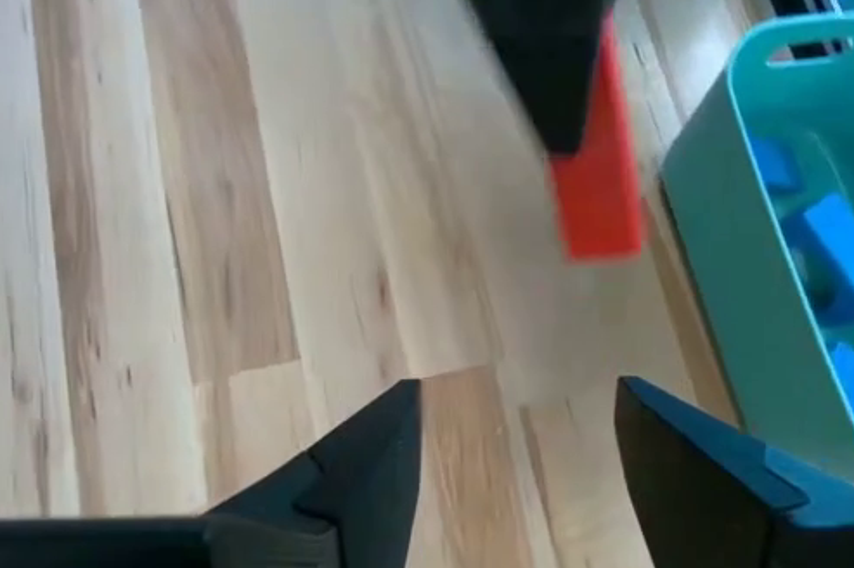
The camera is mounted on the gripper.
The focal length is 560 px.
Query: Compute the distance between the fingertips and the teal bin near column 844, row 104. Give it in inches.
Result: 11.8 inches.
Query: The smooth blue cube near column 775, row 158 — how much sideways and how much up or down to line up? Give it in inches.
Result: 6.1 inches right and 0.9 inches up.
Query: What advance is still needed to bring the fingertips level with the blue bar block near column 825, row 232? Give it in inches.
Result: 6.9 inches.
